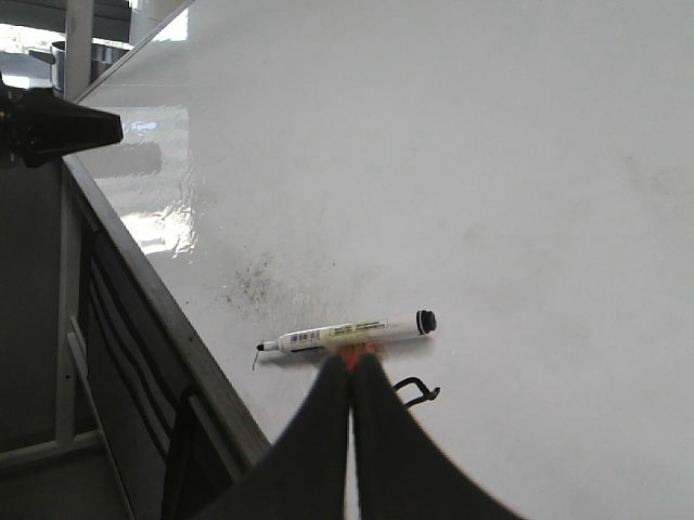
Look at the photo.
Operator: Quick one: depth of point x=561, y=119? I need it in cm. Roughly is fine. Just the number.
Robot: 40
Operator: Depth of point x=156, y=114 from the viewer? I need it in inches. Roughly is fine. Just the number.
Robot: 29
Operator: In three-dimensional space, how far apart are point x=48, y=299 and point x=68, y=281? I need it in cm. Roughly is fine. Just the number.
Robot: 7
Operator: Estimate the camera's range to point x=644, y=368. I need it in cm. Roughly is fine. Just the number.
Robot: 28
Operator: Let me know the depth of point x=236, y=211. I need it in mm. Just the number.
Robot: 529
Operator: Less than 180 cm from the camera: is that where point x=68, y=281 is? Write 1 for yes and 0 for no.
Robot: 1
